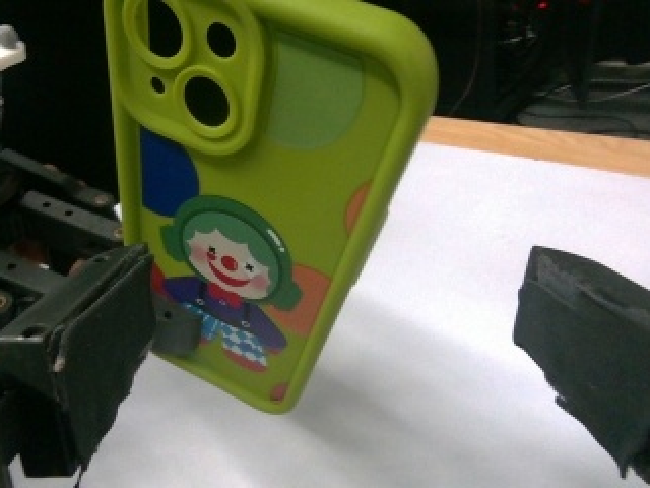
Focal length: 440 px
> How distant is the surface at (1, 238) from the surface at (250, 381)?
12.0 cm
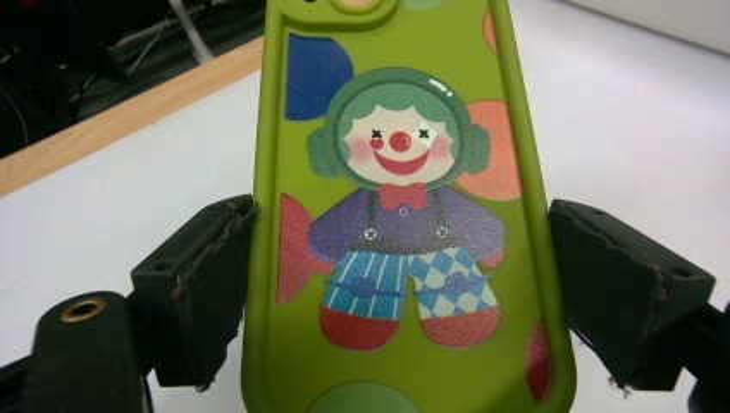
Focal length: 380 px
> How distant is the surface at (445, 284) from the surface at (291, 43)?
7.5 cm
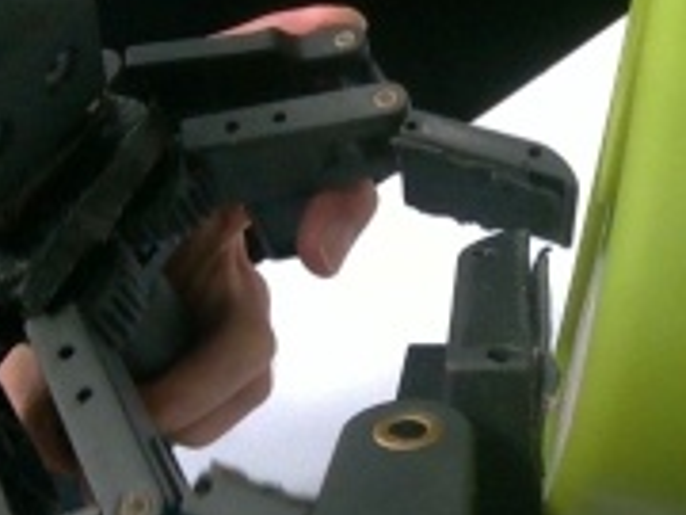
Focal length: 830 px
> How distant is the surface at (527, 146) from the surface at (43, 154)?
9.6 cm
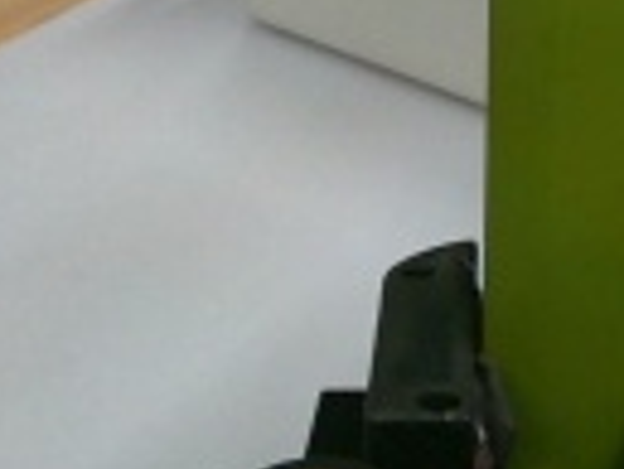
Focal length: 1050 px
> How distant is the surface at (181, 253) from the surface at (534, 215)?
24.4 cm
